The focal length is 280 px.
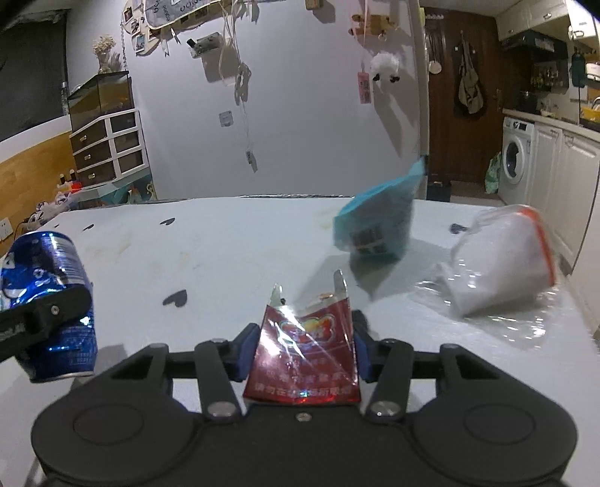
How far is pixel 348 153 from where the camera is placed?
2.853 feet

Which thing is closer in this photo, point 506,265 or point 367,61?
point 506,265

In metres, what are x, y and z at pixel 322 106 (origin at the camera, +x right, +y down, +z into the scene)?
(0.051, -0.495, 0.806)

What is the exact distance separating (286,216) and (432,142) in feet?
9.089

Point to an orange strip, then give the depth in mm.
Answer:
(545, 247), 171 mm

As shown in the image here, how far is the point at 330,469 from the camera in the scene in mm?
39

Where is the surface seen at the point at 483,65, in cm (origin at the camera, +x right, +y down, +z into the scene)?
(180.2, -198.6, 188.9)

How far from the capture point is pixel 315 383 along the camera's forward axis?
3.89 inches

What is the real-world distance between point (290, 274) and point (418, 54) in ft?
2.733

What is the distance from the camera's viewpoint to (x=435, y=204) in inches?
14.21

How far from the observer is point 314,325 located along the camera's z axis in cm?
12.2

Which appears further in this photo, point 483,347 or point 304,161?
point 304,161

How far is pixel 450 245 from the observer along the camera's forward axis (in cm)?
26.8

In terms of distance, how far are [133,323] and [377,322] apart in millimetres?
212

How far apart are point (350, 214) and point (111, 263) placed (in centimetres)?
32.9

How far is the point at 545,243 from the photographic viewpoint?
17.2 cm

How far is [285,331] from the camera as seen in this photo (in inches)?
4.74

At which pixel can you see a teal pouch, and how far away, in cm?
(379, 225), 23.2 cm

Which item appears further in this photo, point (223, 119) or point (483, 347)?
point (223, 119)

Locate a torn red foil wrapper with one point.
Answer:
(304, 360)
